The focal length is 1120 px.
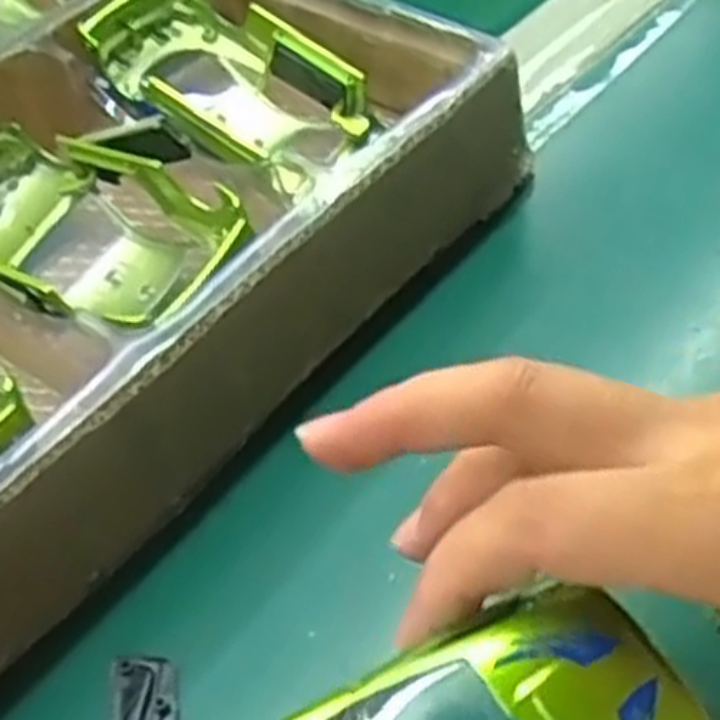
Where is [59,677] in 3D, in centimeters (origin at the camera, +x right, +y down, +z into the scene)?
(-7.5, 8.0, 28.8)

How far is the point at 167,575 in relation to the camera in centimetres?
30.3

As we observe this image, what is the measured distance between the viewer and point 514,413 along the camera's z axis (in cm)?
20.3

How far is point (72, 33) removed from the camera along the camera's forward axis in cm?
40.1

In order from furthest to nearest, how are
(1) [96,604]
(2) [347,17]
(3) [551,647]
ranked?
(2) [347,17] → (1) [96,604] → (3) [551,647]

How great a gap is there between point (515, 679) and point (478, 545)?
0.078 ft

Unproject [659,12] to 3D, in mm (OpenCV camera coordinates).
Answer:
(126, -146, 463)

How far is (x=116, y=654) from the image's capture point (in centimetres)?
29.0

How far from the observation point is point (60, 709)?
283 millimetres

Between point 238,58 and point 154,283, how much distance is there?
0.346 feet

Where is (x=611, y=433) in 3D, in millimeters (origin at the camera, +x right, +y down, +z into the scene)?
(46, 13, 201)

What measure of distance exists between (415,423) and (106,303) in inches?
7.24

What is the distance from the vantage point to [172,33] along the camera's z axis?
42.4 cm

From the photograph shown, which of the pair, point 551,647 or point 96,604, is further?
point 96,604

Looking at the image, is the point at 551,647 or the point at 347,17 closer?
the point at 551,647

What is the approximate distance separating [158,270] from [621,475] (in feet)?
0.69

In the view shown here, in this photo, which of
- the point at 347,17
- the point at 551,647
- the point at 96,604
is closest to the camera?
the point at 551,647

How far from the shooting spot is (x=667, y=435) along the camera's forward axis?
0.20 meters

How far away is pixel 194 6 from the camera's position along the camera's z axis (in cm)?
42.1

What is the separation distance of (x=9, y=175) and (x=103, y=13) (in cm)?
7.0

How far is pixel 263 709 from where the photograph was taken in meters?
0.28

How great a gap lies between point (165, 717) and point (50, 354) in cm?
12.5
